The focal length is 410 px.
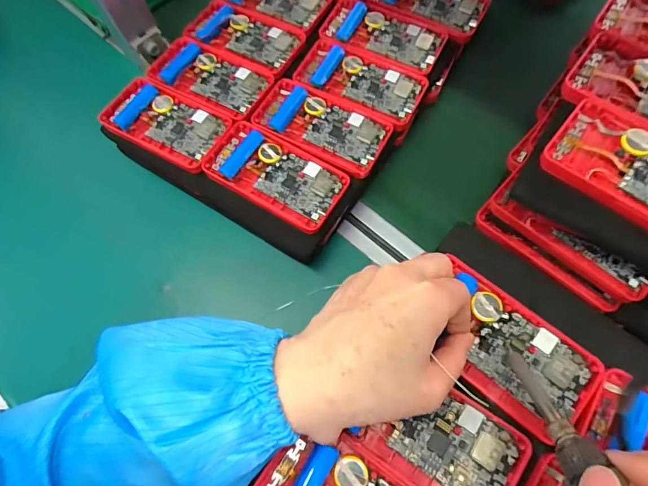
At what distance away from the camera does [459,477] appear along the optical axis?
242 mm

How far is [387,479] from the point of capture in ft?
0.80

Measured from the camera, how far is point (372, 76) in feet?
1.32

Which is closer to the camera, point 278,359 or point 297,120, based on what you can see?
point 278,359

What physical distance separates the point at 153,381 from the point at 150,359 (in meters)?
0.02

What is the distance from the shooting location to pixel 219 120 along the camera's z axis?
384 millimetres

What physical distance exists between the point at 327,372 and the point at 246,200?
0.632ft

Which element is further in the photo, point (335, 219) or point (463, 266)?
point (335, 219)

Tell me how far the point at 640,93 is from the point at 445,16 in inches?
8.38

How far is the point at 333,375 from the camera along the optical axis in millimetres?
205

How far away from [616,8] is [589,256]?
0.639 feet

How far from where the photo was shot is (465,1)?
434 millimetres

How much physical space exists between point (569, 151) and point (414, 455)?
0.22m

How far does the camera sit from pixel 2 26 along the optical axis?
0.53 meters

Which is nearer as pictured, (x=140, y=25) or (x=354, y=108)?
(x=354, y=108)

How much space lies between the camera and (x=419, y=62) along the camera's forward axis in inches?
16.04

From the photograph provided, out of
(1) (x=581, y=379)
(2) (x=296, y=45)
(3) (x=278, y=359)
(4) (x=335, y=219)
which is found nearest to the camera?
(3) (x=278, y=359)

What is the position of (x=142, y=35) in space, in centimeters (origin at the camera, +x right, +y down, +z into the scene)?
(-19.5, -22.4, 44.5)

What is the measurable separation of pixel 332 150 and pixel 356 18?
16.2cm

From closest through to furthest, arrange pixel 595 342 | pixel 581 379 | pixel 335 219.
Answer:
pixel 581 379 < pixel 595 342 < pixel 335 219

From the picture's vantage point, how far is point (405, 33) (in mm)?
421

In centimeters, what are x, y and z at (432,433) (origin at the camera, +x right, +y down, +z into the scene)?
(6.6, 11.6, 25.1)

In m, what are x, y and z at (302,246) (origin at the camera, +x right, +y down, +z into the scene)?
(-0.019, 0.003, 0.349)
